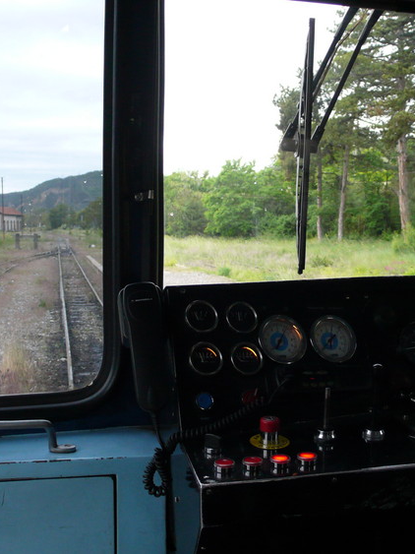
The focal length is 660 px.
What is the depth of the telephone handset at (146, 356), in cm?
163.2
